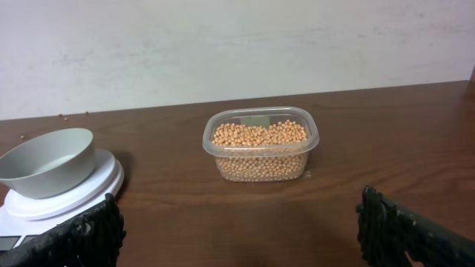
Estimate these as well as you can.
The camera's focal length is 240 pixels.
Looking at this image, would you say the scale at x=30, y=215 sits more than 21 inches from the gripper's fingertips in a direct line?
Nope

The bowl at x=53, y=170 right or left of gripper?
left

In the image, should the bowl at x=53, y=170 move up or down to reach the scale at x=30, y=215?
down

